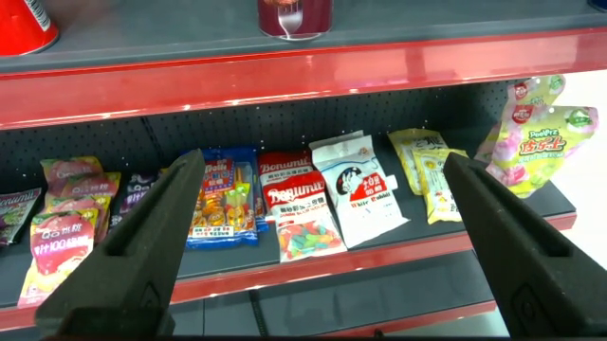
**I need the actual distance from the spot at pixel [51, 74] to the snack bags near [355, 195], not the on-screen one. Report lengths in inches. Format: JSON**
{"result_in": 19.8}

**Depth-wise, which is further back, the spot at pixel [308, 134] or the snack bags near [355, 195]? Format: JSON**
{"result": "spot at pixel [308, 134]"}

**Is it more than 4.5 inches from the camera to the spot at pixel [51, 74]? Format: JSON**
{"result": true}

